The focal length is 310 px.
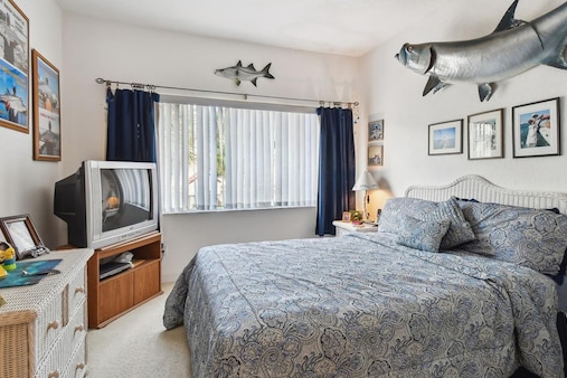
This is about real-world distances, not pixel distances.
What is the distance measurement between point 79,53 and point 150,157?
1218 millimetres

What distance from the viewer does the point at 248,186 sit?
379cm

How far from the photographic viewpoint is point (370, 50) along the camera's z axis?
150 inches

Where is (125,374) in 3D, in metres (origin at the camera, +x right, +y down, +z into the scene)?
(-0.95, 1.12, 2.01)

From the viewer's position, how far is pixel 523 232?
1.90 meters

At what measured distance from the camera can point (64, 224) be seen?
117 inches

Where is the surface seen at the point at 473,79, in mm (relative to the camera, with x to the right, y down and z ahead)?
(1546, -888, 2392)

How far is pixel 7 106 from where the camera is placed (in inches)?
77.7

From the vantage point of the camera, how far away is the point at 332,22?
3.11 m

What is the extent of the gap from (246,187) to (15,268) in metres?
2.41

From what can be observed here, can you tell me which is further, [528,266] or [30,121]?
[30,121]

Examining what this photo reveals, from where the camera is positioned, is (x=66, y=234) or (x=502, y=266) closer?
(x=502, y=266)

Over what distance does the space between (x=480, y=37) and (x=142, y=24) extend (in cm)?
324

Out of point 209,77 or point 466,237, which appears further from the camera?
point 209,77

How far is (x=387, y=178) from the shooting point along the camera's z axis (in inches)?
144

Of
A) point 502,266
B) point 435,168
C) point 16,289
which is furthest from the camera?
point 435,168

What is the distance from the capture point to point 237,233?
3785 millimetres

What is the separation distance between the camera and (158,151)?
11.1 feet

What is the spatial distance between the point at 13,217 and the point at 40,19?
1.75 m

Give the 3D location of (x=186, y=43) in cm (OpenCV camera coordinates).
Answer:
(-108, -164, 343)

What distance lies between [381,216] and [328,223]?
103 centimetres

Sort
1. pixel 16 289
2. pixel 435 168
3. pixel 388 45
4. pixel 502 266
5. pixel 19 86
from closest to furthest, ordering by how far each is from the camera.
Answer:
pixel 16 289 < pixel 502 266 < pixel 19 86 < pixel 435 168 < pixel 388 45

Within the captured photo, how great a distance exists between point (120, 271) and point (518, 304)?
2881 mm
